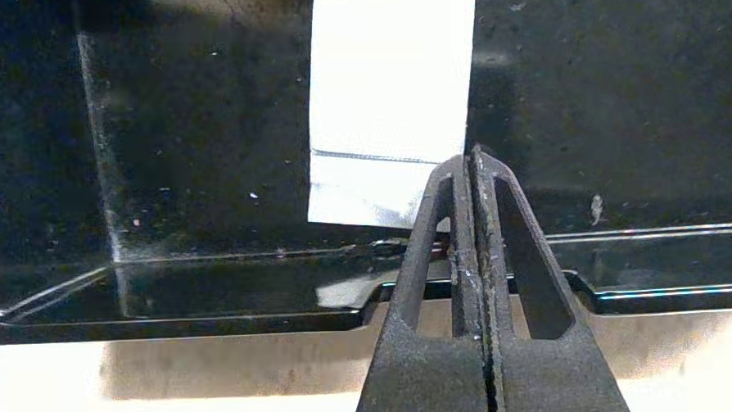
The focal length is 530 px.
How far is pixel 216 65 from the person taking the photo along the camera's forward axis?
0.499ft

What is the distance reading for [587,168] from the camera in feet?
0.46

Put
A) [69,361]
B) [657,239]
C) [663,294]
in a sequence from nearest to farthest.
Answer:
[663,294]
[657,239]
[69,361]

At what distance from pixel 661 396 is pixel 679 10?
10.7cm

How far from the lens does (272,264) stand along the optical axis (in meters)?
0.15

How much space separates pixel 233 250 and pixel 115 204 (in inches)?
1.46

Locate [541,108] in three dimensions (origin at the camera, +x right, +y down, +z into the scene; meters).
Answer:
(0.048, -0.027, 0.141)

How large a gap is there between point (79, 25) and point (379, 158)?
92 millimetres

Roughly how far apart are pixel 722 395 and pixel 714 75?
8.9 cm

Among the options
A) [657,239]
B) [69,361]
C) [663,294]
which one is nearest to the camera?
[663,294]

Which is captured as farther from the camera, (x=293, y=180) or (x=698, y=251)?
(x=293, y=180)

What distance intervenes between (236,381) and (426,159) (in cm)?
8.6

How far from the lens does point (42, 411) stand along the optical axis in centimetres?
17.1

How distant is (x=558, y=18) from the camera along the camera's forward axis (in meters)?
0.14

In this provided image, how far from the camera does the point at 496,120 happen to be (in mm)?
143

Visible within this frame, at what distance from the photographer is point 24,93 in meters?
0.14

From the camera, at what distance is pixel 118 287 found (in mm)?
142

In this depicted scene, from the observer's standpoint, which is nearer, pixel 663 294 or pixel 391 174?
pixel 663 294

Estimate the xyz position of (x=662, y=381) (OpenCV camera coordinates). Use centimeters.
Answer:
(8.4, 5.0, 14.1)

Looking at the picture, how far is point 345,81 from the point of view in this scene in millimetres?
147

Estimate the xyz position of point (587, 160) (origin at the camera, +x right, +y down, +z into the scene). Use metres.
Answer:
(0.061, -0.012, 0.140)

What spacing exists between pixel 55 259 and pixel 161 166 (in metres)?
0.04
